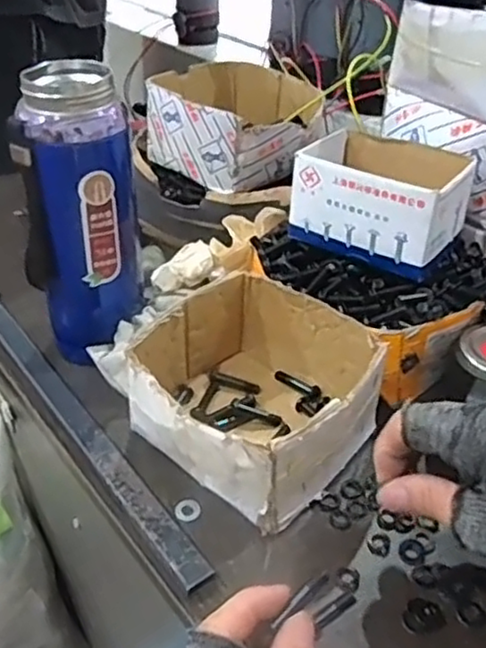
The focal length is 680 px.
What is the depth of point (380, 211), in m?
0.493
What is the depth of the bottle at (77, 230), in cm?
50.8
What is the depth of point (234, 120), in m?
0.676
